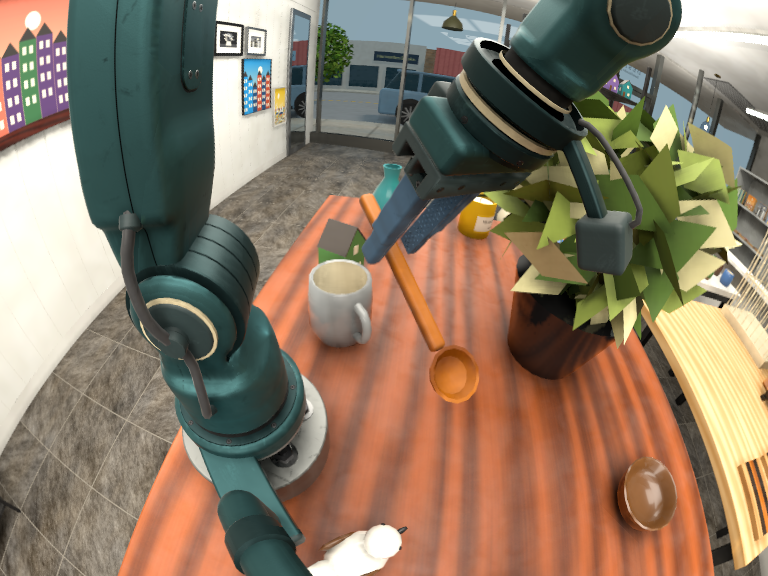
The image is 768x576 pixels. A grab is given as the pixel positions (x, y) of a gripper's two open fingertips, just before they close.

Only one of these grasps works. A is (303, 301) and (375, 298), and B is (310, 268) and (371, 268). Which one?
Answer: A

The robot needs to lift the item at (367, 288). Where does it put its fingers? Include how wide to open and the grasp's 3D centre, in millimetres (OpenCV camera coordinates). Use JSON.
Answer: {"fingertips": [[303, 299], [376, 302]], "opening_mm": 90, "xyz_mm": [-54, 15, 383]}

